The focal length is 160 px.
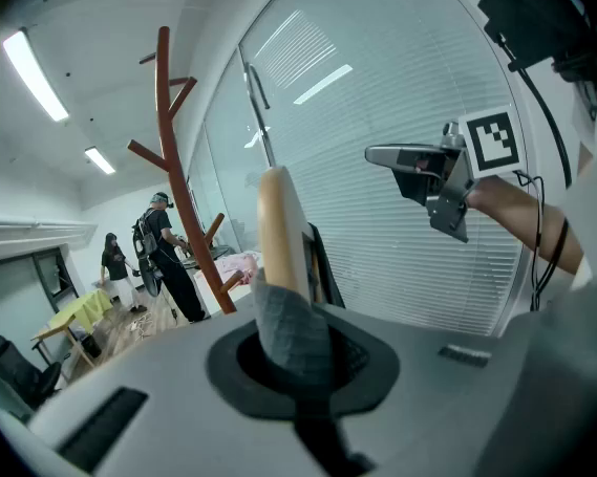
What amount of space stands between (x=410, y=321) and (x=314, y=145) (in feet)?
3.025

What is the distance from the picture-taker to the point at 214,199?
198.8 centimetres

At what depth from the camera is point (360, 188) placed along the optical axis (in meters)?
0.569

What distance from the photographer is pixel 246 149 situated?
0.994m

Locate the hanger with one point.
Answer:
[280, 233]

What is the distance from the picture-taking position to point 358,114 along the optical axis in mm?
451

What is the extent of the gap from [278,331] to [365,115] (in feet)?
2.123

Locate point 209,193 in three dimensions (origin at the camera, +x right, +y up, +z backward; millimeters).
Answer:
(-1317, 652, -2082)

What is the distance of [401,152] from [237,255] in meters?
1.401

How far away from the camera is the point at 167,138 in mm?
213

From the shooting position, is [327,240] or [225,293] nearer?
[225,293]

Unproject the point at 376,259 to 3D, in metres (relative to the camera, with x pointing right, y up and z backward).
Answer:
(0.330, -0.093, -0.638)

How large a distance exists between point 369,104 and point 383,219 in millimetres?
420

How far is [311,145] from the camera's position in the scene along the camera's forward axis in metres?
0.641

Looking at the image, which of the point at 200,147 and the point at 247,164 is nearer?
the point at 247,164

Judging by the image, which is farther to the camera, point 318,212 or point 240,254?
point 240,254

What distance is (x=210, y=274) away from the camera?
30.5 centimetres

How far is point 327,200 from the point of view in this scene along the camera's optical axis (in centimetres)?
70.2
